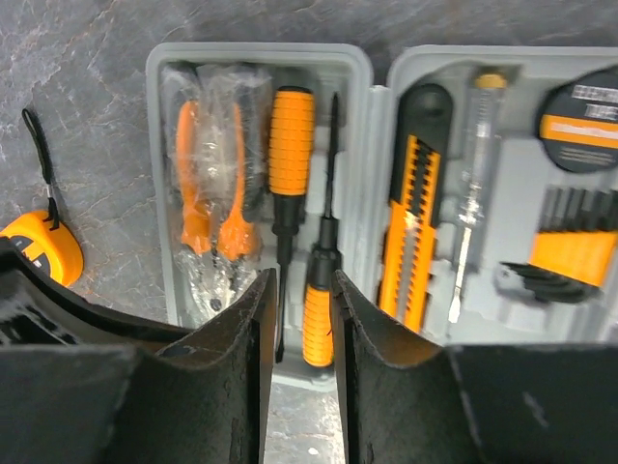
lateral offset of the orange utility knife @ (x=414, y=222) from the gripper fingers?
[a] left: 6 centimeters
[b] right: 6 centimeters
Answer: b
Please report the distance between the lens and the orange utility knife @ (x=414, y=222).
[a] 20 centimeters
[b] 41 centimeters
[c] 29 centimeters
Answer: a
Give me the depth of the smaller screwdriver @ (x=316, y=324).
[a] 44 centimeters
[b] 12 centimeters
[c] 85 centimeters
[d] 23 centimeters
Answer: d
